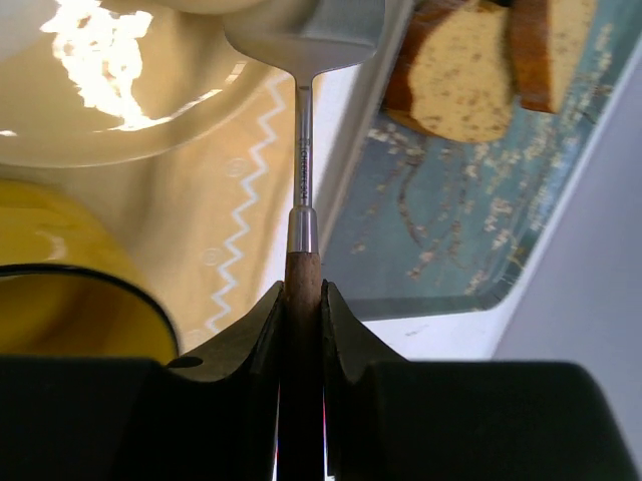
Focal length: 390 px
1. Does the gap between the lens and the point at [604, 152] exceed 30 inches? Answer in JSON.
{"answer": false}
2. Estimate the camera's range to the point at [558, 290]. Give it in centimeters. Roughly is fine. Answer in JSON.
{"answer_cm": 50}
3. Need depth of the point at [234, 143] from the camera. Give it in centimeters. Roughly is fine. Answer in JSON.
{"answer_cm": 20}
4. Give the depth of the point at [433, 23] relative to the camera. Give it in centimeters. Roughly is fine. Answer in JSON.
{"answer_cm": 21}
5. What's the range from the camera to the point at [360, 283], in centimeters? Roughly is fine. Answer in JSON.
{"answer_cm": 30}
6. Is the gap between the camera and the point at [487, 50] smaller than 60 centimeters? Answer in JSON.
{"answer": true}
